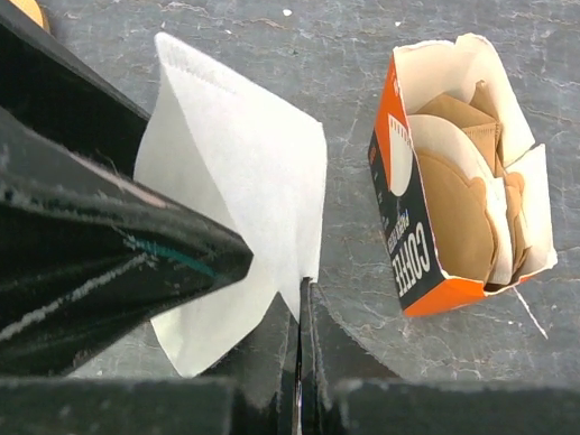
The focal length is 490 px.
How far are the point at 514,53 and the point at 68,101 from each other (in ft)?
1.303

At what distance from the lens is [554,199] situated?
1.213ft

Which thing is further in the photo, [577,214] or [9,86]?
[577,214]

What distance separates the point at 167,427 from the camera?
0.104 ft

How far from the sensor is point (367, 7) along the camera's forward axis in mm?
434

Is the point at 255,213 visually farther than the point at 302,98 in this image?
No

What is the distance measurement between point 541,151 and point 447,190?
0.189 ft

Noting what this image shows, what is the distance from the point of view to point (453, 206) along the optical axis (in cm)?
28.0

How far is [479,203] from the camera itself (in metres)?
0.264

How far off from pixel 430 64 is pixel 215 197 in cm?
21.7

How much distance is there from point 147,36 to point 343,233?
25.0 centimetres

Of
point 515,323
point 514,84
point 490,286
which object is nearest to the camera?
point 490,286

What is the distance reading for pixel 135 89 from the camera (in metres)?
0.426

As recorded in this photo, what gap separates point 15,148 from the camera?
0.070 metres

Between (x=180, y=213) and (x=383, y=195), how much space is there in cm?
26.7

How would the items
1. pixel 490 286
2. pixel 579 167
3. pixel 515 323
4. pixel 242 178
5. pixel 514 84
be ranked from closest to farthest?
pixel 242 178, pixel 490 286, pixel 515 323, pixel 579 167, pixel 514 84

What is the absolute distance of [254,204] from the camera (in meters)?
0.126

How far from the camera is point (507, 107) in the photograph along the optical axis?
0.263 m

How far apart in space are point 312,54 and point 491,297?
249mm

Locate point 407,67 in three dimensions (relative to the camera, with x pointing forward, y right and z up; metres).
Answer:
(0.288, 0.070, 0.088)

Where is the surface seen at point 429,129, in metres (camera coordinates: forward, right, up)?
(0.317, 0.091, 0.057)

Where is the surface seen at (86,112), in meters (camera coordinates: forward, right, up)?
(0.122, -0.050, 0.026)

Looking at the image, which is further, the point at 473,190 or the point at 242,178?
the point at 473,190
